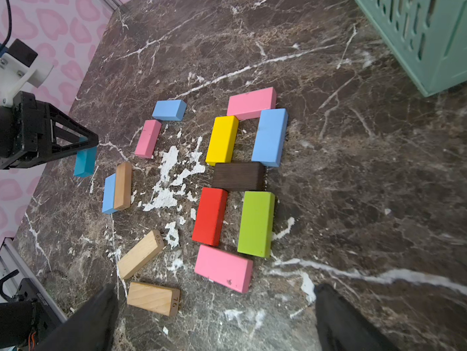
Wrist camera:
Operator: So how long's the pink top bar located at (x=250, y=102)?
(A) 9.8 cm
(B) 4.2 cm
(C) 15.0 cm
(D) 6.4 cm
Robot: D
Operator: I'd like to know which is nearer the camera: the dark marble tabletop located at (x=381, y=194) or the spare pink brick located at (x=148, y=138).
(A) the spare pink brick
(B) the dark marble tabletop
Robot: B
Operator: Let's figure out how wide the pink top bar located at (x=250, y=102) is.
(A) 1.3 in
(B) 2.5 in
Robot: A
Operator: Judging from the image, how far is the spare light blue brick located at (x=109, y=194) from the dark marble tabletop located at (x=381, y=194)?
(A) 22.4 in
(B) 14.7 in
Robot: B
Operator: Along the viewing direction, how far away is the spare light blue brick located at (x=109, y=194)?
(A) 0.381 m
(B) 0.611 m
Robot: A
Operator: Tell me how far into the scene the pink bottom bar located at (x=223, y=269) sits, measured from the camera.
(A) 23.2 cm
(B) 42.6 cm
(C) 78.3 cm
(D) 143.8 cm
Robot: A
